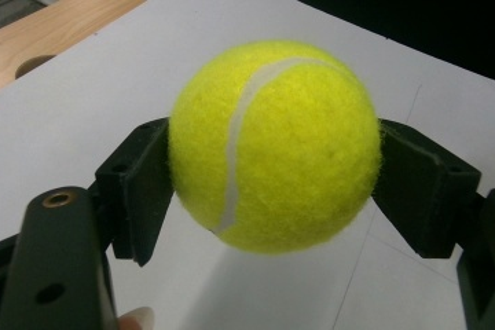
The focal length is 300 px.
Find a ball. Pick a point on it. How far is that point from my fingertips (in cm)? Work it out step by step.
Where the fingertips would meet: at (264, 152), depth ≈ 10.8 cm
Ball: at (277, 145), depth ≈ 7.6 cm
Ahead = object depth - fingertip depth = 7.6 - 10.8 = -3.2 cm
Right of the fingertips ≈ 0.2 cm
Down from the fingertips ≈ 0.0 cm
Distance = sqrt(ahead^2 + right^2 + down^2) = sqrt((-3.2)^2 + 0.2^2 + 0.0^2) = 3.2 cm
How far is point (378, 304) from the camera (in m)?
0.18
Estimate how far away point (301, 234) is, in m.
0.09
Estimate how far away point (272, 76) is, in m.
0.08
